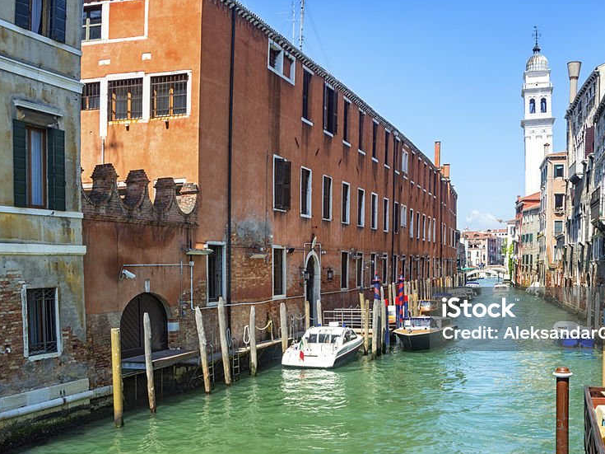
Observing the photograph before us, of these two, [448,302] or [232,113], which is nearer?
[232,113]

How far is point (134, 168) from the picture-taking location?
15094 mm

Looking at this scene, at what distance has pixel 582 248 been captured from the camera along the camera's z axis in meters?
30.2

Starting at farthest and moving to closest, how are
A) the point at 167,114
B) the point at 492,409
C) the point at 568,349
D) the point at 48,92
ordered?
1. the point at 568,349
2. the point at 167,114
3. the point at 492,409
4. the point at 48,92

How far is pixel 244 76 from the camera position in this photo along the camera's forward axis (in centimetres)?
1621

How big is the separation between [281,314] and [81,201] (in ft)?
22.7

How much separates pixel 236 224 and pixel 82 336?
18.3 feet

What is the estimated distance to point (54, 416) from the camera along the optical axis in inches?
401

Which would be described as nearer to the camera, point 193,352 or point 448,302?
point 193,352

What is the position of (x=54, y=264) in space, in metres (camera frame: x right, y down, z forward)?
(-3.61, 0.54, 10.29)

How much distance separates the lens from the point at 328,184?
21.6 meters

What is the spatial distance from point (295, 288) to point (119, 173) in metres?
5.97

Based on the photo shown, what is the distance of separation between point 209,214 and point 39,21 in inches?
216

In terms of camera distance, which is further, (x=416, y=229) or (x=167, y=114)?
(x=416, y=229)

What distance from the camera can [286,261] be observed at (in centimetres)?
1840

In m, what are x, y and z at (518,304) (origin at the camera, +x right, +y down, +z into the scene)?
(12.36, 4.42, 38.53)

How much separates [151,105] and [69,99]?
4451 mm

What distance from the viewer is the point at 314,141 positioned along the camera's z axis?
20341mm

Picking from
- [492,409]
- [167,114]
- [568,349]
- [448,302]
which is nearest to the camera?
[492,409]

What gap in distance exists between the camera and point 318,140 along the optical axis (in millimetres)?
20585

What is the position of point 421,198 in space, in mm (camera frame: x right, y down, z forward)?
(6431, -1509, 36654)

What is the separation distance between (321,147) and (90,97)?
7.35 m

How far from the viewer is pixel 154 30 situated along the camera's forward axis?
49.3ft
